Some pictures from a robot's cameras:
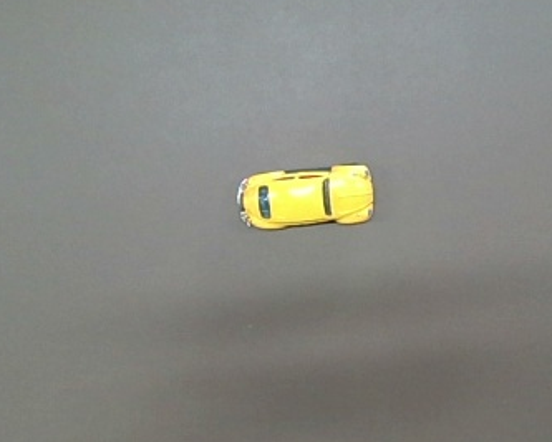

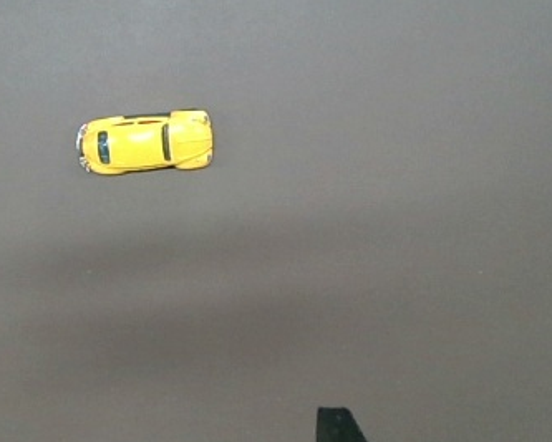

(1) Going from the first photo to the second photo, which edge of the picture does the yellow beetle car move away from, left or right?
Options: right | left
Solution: right
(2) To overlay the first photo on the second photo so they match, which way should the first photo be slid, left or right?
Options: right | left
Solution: left
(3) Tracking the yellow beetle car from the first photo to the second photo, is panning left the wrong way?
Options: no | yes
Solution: no
